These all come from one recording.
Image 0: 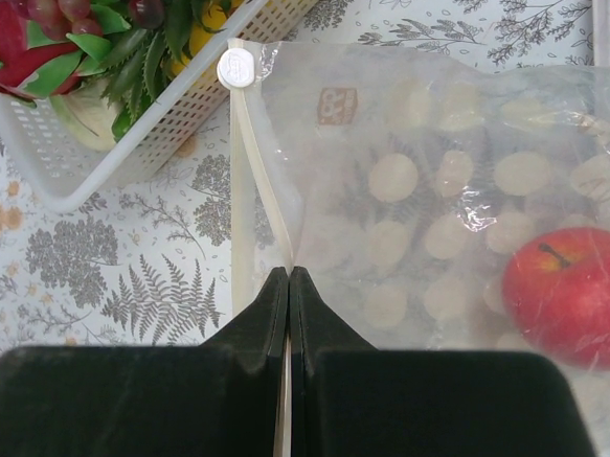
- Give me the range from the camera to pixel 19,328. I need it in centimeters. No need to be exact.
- about 51 centimetres
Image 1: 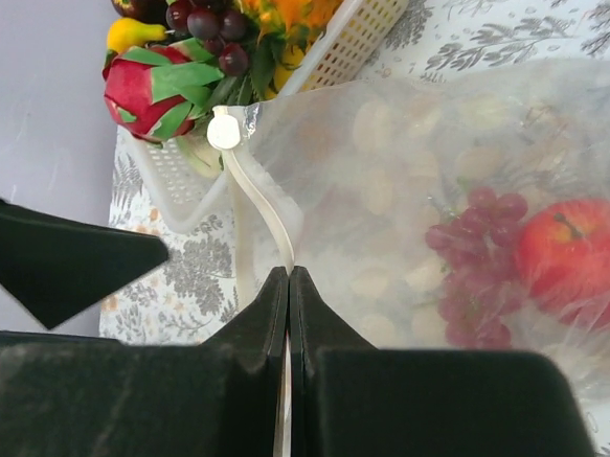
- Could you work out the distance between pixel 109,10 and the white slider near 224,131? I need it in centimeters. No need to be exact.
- about 74 centimetres
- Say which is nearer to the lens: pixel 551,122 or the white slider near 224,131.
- the white slider near 224,131
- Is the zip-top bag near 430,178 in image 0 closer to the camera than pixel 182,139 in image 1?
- yes
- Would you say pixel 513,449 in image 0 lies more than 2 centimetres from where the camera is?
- yes
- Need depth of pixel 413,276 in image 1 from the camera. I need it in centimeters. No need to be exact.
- about 31 centimetres
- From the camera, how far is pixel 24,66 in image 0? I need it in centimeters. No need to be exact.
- about 29 centimetres
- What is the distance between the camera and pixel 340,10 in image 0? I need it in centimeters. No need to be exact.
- about 36 centimetres
